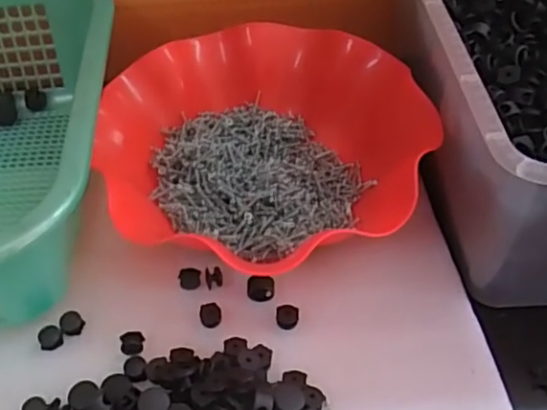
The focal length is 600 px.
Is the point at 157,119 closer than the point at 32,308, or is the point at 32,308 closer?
the point at 32,308

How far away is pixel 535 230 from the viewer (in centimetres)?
31.4

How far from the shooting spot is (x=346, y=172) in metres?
0.43

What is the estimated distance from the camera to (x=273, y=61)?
0.47 meters

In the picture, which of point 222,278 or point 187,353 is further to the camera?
point 222,278

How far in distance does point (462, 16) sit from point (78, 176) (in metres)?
0.28

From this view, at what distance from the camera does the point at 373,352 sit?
1.144 feet

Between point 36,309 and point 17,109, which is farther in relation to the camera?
point 17,109

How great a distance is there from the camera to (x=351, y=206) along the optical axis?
0.40 metres

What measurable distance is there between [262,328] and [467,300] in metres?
0.13

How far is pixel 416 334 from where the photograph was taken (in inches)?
14.02

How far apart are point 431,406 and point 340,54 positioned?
0.26 metres

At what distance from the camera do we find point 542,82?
370 mm

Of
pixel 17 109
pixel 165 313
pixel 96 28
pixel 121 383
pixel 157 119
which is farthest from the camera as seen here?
pixel 17 109

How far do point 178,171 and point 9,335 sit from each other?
153 millimetres

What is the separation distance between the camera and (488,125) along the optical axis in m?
0.28

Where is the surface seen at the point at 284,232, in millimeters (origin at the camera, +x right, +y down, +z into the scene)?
(6, 17, 372)

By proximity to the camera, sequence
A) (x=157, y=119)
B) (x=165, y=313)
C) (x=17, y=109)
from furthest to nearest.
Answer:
(x=17, y=109)
(x=157, y=119)
(x=165, y=313)

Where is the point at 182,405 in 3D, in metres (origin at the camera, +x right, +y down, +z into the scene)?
(-0.047, 0.103, 0.304)

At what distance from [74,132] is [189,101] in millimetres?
146

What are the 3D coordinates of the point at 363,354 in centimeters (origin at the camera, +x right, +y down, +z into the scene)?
(5.2, 8.7, 34.7)

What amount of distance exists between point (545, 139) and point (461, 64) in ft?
0.24

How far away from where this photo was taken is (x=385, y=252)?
395 millimetres
